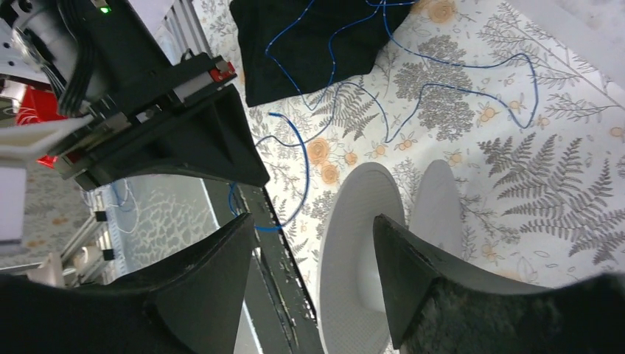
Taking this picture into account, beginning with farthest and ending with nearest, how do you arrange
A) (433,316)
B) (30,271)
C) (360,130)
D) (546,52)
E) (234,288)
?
(30,271)
(360,130)
(546,52)
(234,288)
(433,316)

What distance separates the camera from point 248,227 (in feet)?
0.43

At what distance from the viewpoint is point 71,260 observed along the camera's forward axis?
0.91 metres

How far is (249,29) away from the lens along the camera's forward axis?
1.799 feet

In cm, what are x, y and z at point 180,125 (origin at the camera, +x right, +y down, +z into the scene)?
(-8.1, -3.3, 19.1)

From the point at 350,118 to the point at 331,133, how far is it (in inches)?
1.43

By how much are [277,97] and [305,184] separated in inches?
5.86

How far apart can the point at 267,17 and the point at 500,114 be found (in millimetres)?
377

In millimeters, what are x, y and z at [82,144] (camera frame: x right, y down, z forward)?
(-118, -18, 160)

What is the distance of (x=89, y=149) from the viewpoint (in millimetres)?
153

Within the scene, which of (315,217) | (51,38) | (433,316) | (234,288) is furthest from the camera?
(315,217)

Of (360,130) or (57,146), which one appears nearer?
(57,146)

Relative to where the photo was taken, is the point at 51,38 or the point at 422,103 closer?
the point at 51,38

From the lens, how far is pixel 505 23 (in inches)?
13.72

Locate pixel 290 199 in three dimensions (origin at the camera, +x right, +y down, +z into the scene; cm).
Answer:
(-4.0, 2.9, 49.9)

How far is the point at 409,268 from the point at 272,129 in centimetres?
46.1

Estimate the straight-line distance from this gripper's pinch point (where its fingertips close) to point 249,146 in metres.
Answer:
0.11

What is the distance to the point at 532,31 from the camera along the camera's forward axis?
33.5 cm

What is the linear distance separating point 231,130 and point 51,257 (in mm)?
1025

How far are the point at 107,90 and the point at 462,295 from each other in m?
0.18

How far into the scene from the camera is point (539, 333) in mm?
43

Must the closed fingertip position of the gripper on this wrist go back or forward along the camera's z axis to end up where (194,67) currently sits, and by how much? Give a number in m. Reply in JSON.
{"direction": "forward", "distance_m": 0.033}

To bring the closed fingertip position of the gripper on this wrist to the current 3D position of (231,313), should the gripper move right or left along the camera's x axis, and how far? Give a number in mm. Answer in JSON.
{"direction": "left", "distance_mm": 27}

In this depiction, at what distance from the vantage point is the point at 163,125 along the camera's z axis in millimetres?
174

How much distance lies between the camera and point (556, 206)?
0.31 meters

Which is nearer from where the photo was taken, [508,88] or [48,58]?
[48,58]

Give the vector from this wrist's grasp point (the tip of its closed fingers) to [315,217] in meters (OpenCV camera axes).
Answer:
(0.001, 0.036, 0.320)
